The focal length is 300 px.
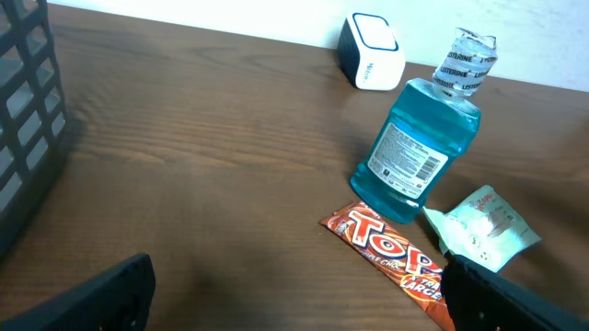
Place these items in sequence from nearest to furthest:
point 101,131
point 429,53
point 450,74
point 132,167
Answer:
1. point 450,74
2. point 132,167
3. point 101,131
4. point 429,53

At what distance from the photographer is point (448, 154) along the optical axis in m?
0.245

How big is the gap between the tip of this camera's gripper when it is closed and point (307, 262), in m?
0.165

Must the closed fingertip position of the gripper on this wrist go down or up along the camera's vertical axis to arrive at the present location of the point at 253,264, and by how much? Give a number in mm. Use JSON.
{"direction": "down", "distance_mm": 45}

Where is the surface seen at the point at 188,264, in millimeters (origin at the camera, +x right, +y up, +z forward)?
(-83, -75, 229)

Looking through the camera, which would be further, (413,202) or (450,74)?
(413,202)

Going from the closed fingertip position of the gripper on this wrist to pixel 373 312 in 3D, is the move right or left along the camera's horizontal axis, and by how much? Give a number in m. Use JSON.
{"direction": "right", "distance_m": 0.062}

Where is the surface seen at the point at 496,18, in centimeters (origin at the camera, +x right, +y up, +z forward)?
(41.2, 30.4, 60.9)

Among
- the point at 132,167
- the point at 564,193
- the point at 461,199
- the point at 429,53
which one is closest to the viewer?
the point at 132,167

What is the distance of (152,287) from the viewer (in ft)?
0.320

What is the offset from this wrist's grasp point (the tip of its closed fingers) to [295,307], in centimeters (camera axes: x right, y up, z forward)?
(0.0, -7.3, 12.9)

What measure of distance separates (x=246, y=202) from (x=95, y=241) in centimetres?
12.2

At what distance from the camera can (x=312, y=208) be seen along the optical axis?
0.972 feet

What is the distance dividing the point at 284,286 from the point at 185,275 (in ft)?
0.249

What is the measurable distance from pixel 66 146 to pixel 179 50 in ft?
0.807

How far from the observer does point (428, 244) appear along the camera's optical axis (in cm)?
29.6

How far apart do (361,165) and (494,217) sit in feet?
0.471

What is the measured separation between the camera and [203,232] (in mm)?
252

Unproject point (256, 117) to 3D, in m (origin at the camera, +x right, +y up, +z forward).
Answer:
(-0.051, 0.063, 0.383)

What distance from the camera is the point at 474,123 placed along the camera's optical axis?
224 mm

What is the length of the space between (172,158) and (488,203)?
0.330 meters

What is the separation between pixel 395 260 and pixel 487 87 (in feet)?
1.878

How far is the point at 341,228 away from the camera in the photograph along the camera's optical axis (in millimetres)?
272

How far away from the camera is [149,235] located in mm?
238

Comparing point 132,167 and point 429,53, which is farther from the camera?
point 429,53

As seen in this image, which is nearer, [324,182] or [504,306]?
[504,306]

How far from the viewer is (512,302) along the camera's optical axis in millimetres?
65
